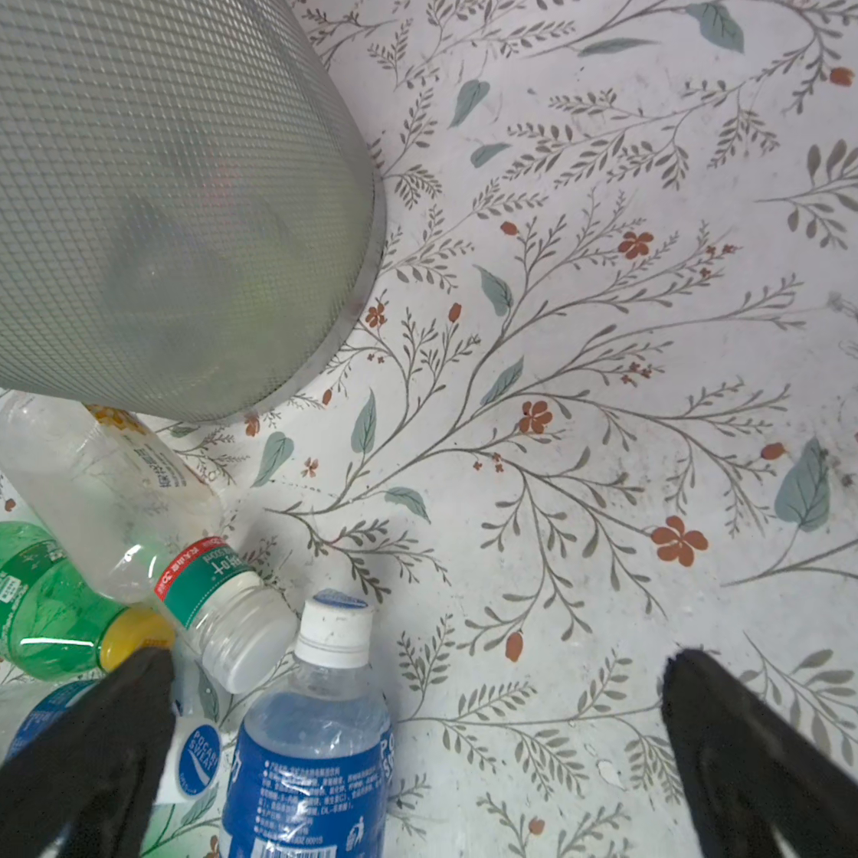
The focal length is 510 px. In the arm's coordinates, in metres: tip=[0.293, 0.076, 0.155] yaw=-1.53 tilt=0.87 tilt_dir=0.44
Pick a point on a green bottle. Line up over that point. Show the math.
Green bottle: pixel (6, 591)
Where the gripper would land: (558, 614)
Error right in the picture ≈ -0.269 m
Error up in the picture ≈ 0.007 m
Picture right, in the arm's axes = (cos(yaw), sin(yaw)) = (cos(-1.53), sin(-1.53)) = (0.041, -0.999)
Picture up, in the arm's axes = (-sin(yaw), cos(yaw)) = (0.999, 0.041)
Move = error right × picture right + error up × picture up = -0.269 × (0.041, -0.999) + 0.007 × (0.999, 0.041) = (-0.004, 0.269) m
New position = tip + move = (0.293, 0.076) + (-0.004, 0.269) = (0.289, 0.345) m
Length of the move = √((-0.004)² + 0.269²) = 0.269 m
Lined up before the move (within 0.02 m)? 0.269 ≥ 0.02, so no
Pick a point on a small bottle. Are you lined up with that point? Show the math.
Small bottle: pixel (312, 757)
Where the gripper would land: (558, 614)
Error right in the picture ≈ -0.083 m
Error up in the picture ≈ -0.044 m
Picture right, in the arm's axes = (cos(yaw), sin(yaw)) = (cos(-1.53), sin(-1.53)) = (0.041, -0.999)
Picture up, in the arm's axes = (-sin(yaw), cos(yaw)) = (0.999, 0.041)
Move = error right × picture right + error up × picture up = -0.083 × (0.041, -0.999) + (-0.044) × (0.999, 0.041) = (-0.047, 0.081) m
New position = tip + move = (0.293, 0.076) + (-0.047, 0.081) = (0.246, 0.157) m
Length of the move = √((-0.047)² + 0.081²) = 0.094 m
Lined up (within 0.02 m)? 0.094 ≥ 0.02, so no
